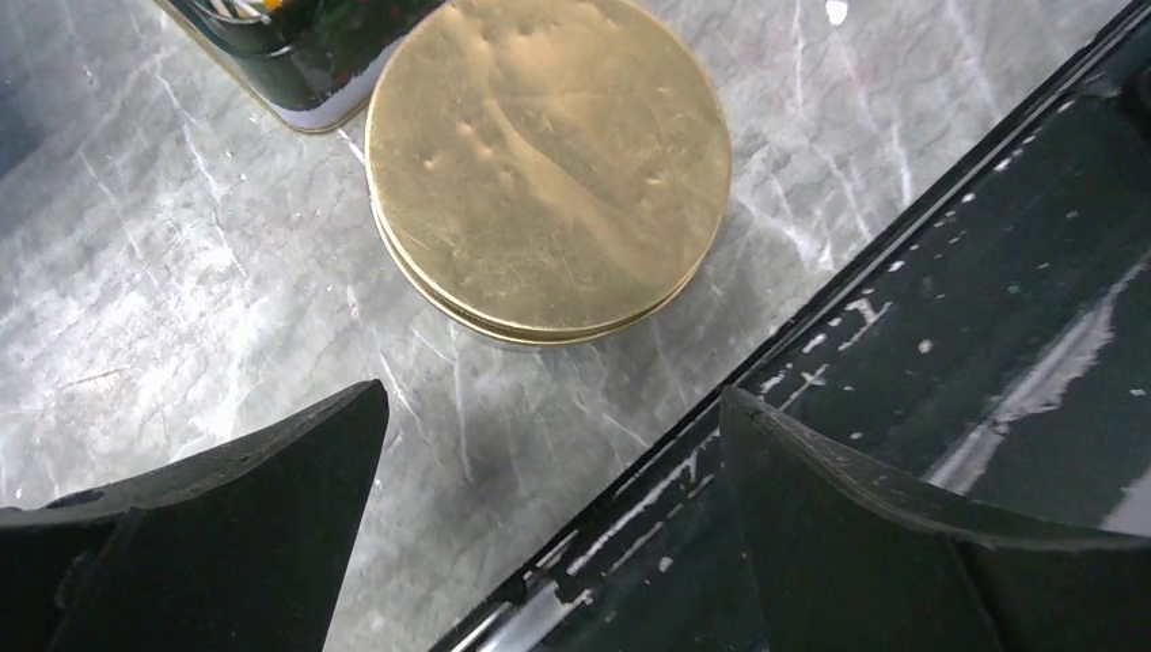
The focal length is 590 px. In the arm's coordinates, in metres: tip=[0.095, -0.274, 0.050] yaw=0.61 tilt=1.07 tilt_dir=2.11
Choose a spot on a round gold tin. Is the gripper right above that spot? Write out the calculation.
Round gold tin: at (550, 163)
Going straight down, the gripper lands at: (537, 406)
Gap right in the picture ≈ -0.003 m
Gap up in the picture ≈ 0.050 m
Picture right, in the arm's axes = (cos(yaw), sin(yaw)) = (cos(0.61), sin(0.61)) = (0.820, 0.573)
Picture up, in the arm's axes = (-sin(yaw), cos(yaw)) = (-0.573, 0.820)
Move = gap right × picture right + gap up × picture up = -0.003 × (0.820, 0.573) + 0.050 × (-0.573, 0.820) = (-0.031, 0.039) m
New position = tip + move = (0.095, -0.274) + (-0.031, 0.039) = (0.064, -0.235) m
Distance to move = √((-0.031)² + 0.039²) = 0.050 m
Lined up (within 0.02 m)? 0.050 ≥ 0.02, so no
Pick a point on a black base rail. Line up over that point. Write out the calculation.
Black base rail: at (950, 340)
Going straight down, the gripper lands at: (537, 406)
Gap right in the picture ≈ 0.146 m
Gap up in the picture ≈ 0.026 m
Picture right, in the arm's axes = (cos(yaw), sin(yaw)) = (cos(0.61), sin(0.61)) = (0.820, 0.573)
Picture up, in the arm's axes = (-sin(yaw), cos(yaw)) = (-0.573, 0.820)
Move = gap right × picture right + gap up × picture up = 0.146 × (0.820, 0.573) + 0.026 × (-0.573, 0.820) = (0.105, 0.105) m
New position = tip + move = (0.095, -0.274) + (0.105, 0.105) = (0.200, -0.169) m
Distance to move = √(0.105² + 0.105²) = 0.148 m
Lined up to begin with (within 0.02 m)? 0.148 ≥ 0.02, so no
